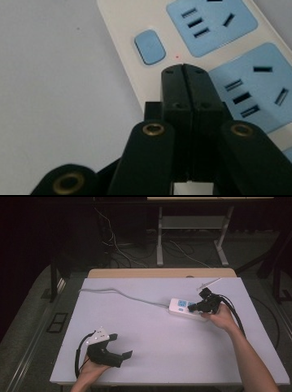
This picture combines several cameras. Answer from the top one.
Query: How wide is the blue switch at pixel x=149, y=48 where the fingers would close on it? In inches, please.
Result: 0.4 in
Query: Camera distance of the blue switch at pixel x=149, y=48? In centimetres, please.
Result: 12.8 cm
